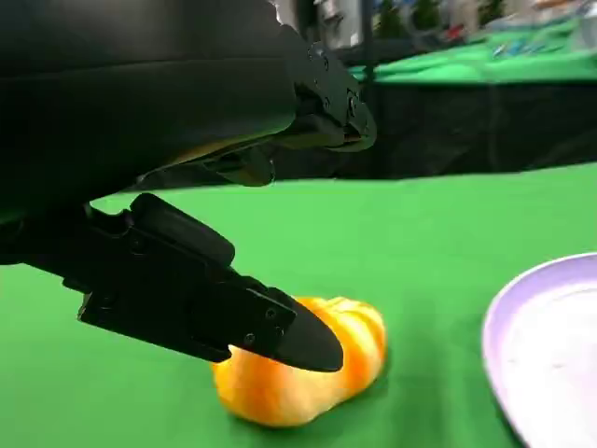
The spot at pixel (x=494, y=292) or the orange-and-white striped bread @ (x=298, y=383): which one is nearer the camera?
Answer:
The closer one is the orange-and-white striped bread @ (x=298, y=383).
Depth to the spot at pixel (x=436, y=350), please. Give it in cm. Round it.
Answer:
Somewhere near 23 centimetres.
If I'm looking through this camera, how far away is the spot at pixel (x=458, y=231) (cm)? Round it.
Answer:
Close to 37 centimetres.
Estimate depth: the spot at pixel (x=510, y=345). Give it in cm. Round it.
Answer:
21 centimetres from the camera.
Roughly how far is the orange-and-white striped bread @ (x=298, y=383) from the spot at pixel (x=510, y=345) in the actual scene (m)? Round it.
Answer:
Somewhere around 0.12 metres.
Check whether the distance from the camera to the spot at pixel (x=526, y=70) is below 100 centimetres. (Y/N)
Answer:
Y
